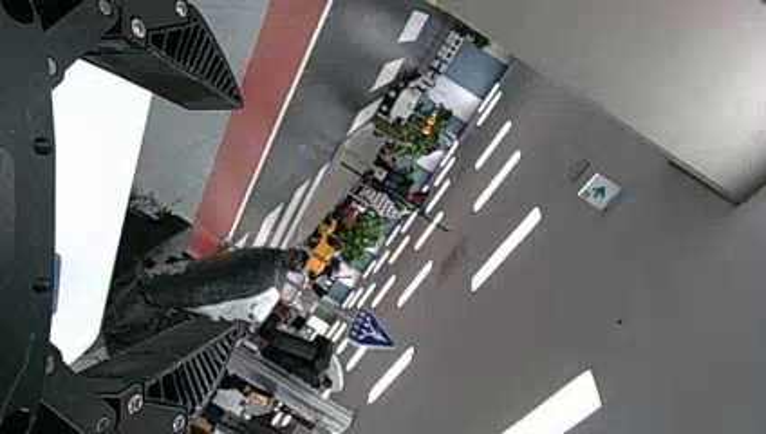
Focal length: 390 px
What's the camera's distance to the blue sign at (367, 331)?
3.82 metres
What's the camera's distance to the green-and-white sign at (598, 192)?
3.04 metres
What's the camera's distance to the white table at (96, 181)?
0.51 metres
What's the camera's distance to the red floor strip at (261, 109)?
2.98 metres
Could you tell me the width of the blue sign at (367, 331)?
0.35 metres
